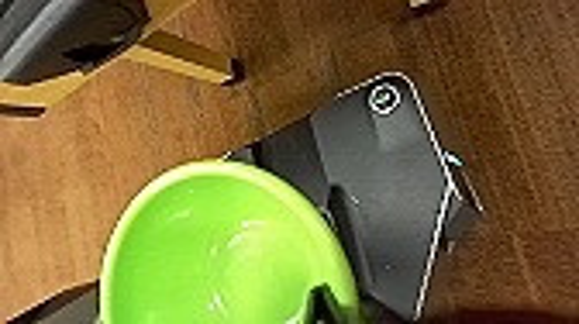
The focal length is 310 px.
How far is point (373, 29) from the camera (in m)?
0.894
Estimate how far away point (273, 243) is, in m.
0.163
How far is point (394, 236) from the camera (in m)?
0.577
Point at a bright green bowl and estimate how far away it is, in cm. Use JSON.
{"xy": [225, 249], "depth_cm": 16.9}
